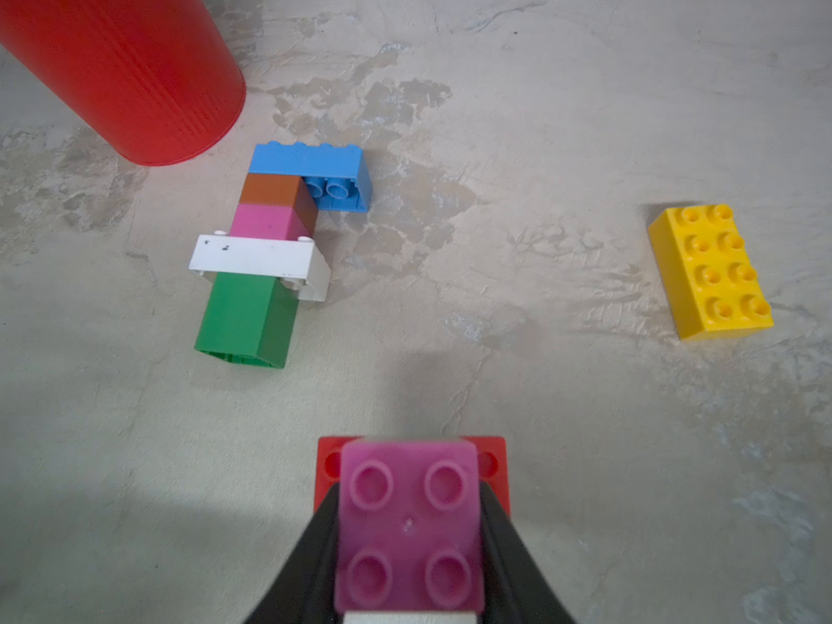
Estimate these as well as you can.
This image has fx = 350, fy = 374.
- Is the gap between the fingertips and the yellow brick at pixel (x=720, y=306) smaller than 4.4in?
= No
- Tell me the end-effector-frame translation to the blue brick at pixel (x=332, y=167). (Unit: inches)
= left: 1.8, up: 2.6, forward: 5.8
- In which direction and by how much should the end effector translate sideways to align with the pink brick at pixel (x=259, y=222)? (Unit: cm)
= left: 8.4
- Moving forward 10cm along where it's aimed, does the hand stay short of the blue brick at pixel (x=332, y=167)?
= Yes
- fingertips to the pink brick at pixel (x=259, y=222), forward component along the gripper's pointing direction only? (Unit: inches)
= 5.0
